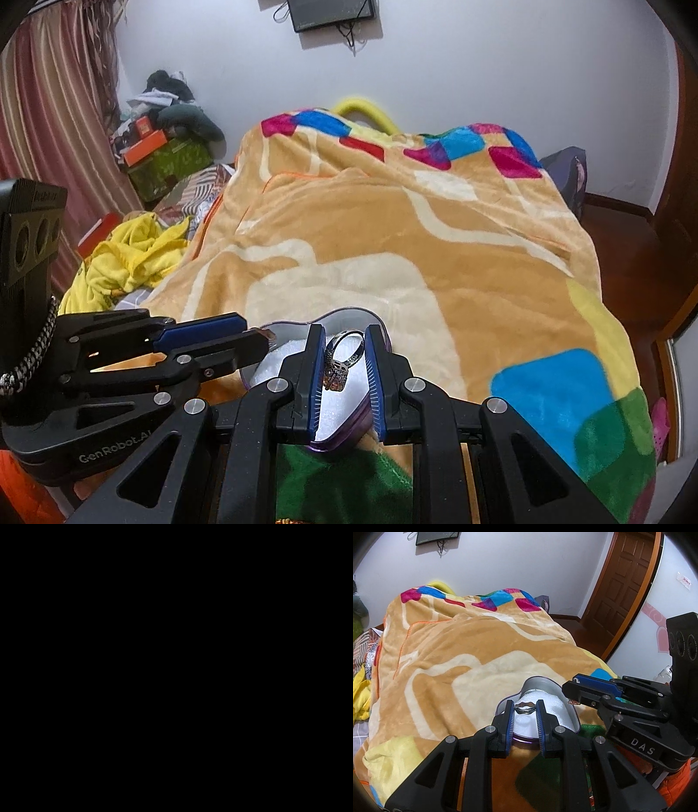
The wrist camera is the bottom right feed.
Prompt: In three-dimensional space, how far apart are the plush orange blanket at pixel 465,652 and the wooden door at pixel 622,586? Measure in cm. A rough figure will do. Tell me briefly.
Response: Straight line: 200 cm.

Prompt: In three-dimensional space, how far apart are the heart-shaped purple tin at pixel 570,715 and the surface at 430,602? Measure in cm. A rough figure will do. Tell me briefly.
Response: Straight line: 54 cm.

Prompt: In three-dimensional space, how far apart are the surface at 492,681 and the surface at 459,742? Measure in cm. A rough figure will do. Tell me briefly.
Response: Straight line: 14 cm.

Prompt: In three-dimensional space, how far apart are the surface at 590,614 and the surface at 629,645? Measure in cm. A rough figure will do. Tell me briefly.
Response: Straight line: 116 cm.

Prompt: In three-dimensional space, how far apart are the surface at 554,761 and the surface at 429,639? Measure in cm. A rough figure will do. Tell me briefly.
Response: Straight line: 35 cm.

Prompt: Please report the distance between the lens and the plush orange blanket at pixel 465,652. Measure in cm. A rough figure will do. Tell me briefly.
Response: Approximately 21 cm.

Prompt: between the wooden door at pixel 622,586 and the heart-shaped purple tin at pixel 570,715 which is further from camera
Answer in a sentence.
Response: The wooden door is the farther one.

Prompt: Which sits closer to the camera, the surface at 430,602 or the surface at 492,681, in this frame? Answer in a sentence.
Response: The surface at 492,681 is closer.

